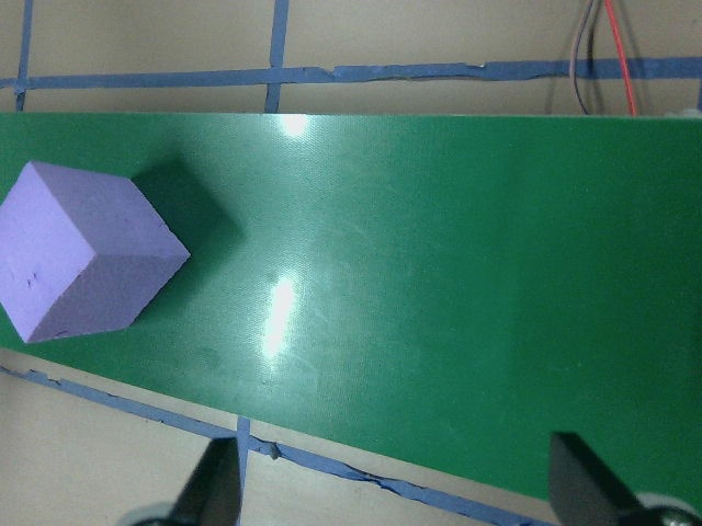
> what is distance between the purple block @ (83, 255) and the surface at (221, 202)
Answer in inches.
2.7 in
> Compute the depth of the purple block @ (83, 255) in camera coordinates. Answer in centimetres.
21.4 cm
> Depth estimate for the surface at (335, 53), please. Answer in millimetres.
307 mm
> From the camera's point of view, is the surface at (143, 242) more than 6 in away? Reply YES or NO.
YES
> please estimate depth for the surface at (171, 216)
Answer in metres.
0.269 m
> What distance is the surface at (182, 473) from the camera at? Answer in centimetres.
36.2 cm
